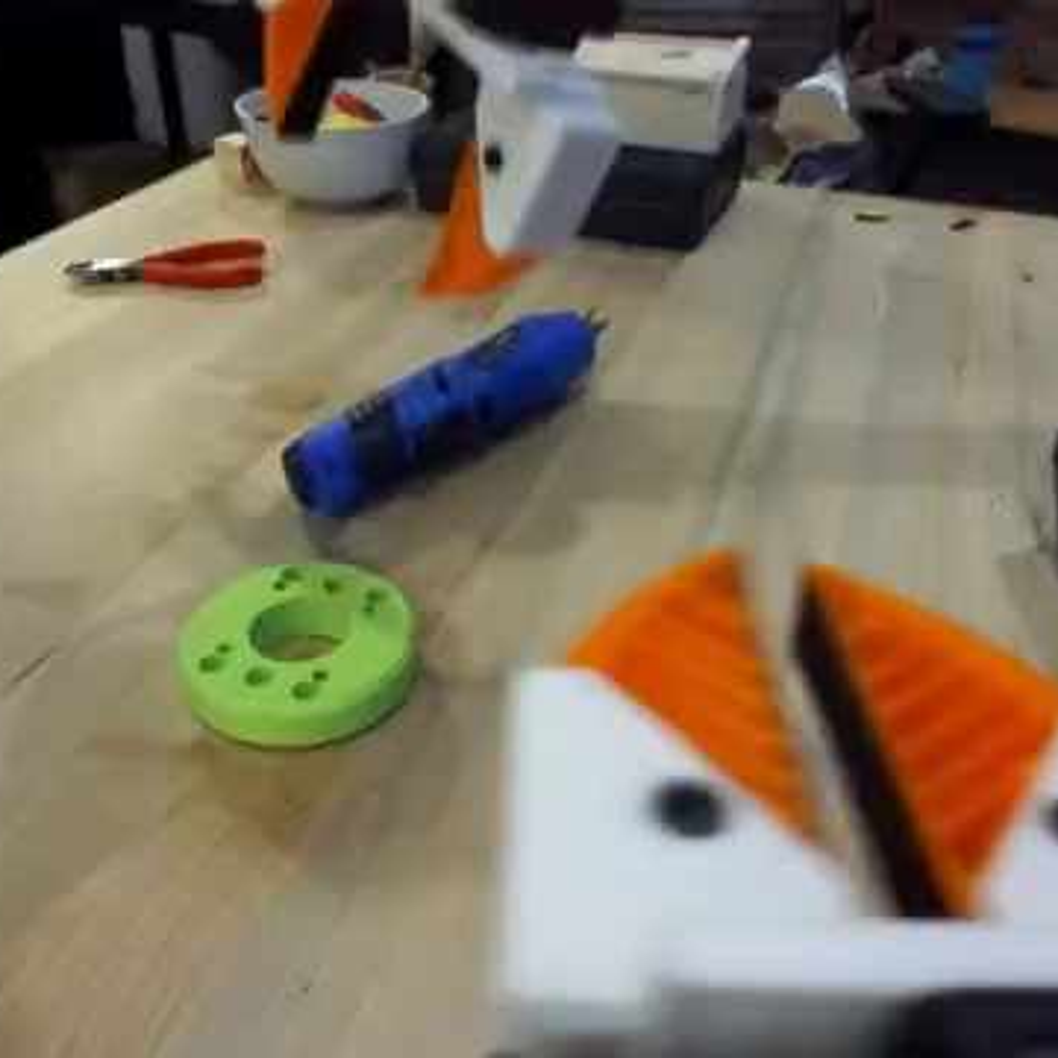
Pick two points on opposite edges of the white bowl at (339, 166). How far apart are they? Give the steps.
True size ≈ 11.9 cm
Opposite edges: (251, 142), (409, 142)
Apparent size = 409 - 251 = 158 px
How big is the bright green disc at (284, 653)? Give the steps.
True size ≈ 8.6 cm
Opposite edges: (180, 653), (415, 653)
Apparent size = 415 - 180 = 235 px
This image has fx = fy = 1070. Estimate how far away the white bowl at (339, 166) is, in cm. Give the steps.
Distance from the camera = focal length * true size / apparent size = 1070 * 11.9 / 158 = 80.6 cm
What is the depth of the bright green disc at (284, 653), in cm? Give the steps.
Distance from the camera = focal length * true size / apparent size = 1070 * 8.6 / 235 = 39.2 cm
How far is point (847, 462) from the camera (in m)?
0.548
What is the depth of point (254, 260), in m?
0.752
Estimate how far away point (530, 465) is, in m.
0.540
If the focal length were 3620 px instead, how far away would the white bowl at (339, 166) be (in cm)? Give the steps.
Distance from the camera = focal length * true size / apparent size = 3620 * 11.9 / 158 = 272.6 cm
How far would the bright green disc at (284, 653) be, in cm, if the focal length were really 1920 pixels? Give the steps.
Distance from the camera = focal length * true size / apparent size = 1920 * 8.6 / 235 = 70.3 cm
